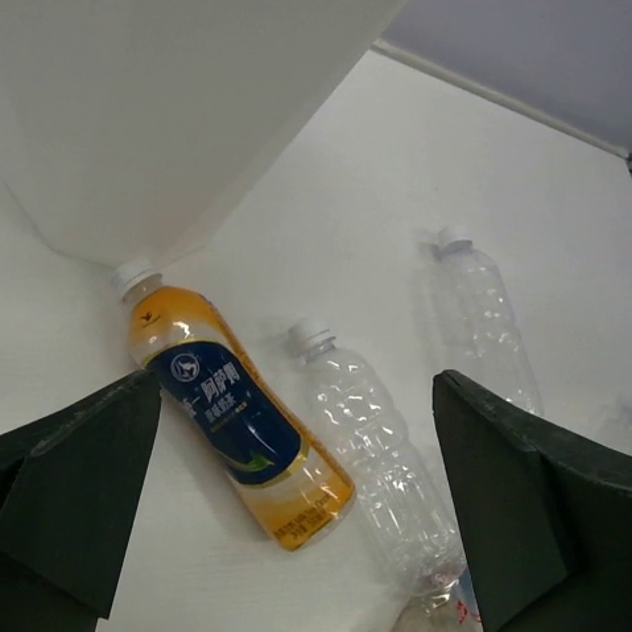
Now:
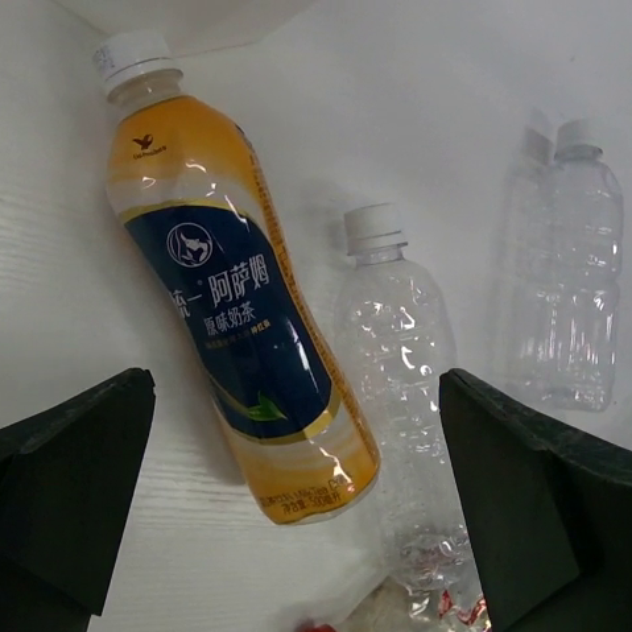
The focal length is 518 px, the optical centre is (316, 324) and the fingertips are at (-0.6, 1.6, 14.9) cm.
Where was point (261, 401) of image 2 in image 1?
[254, 456]
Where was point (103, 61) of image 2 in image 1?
[116, 281]
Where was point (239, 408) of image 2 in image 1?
[241, 467]
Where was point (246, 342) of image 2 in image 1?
[234, 419]
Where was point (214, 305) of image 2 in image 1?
[208, 401]
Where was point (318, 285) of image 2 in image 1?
[289, 387]
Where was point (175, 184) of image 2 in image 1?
[169, 335]
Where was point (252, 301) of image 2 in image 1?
[232, 392]
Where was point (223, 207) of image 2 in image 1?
[200, 340]
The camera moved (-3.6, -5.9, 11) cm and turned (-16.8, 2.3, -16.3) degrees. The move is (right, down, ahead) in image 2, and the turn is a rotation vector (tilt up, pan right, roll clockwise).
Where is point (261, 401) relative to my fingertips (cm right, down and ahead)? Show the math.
Same point in image 1: (254, 456)
Lens distortion: small
Corrected for the turn = (254, 456) rotated by (16.8, -2.3, 16.3) degrees = (222, 279)
Shift in y = 279 - 401 = -122 px
Pixels from centre = 279 - 324 = -45 px
Depth = (focal length * move down - pixels from centre * move ahead) / shift = (518 * (-5.9) - (-45) * 11) / (-122) = (-3056.2 - (-495)) / (-122) = -2561.2 / (-122) = 21.0 cm
Right of the camera = (x - centre x) * depth / focal length = (261 - 316) * 21.0 / 518 = -2.2 cm
Down from the camera = (y - centre y) * depth / focal length = (401 - 324) * 21.0 / 518 = 3.1 cm
From the fingertips = (right, down, depth) - fingertips = (-2.2, 3.1, 21.0) - (-0.6, 1.6, 14.9) = (-1.6, 1.5, 6.1) cm
If I closed now, would that point be between the fingertips? no
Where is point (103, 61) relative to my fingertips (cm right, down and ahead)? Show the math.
Same point in image 1: (116, 281)
Lens distortion: small, but there's too little parallax to triangulate reliably
Depth by eye: about 18.9 cm
Right of the camera: about -7.9 cm
Down from the camera: about -9.7 cm
From the fingertips = (right, down, depth) - fingertips = (-7.9, -9.7, 18.9) - (-0.6, 1.6, 14.9) = (-7.3, -11.3, 4.0) cm
If I closed now, would that point be between the fingertips? no
